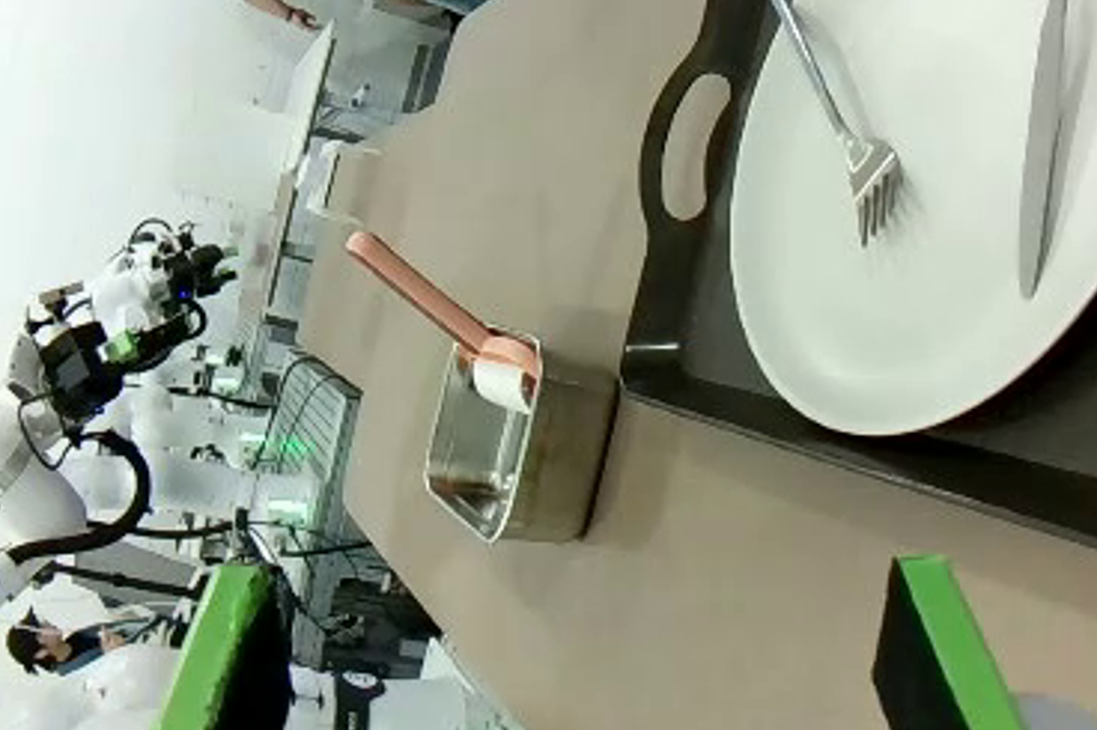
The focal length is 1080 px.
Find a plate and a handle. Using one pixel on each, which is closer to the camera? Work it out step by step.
Plate: pixel (889, 338), depth ≈ 41.2 cm
Handle: pixel (368, 248), depth ≈ 66.6 cm
Compare the depths: 41.2 < 66.6
Closer to the camera: plate
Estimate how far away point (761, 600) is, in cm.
47.0
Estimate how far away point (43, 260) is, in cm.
425.7
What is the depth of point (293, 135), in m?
4.32
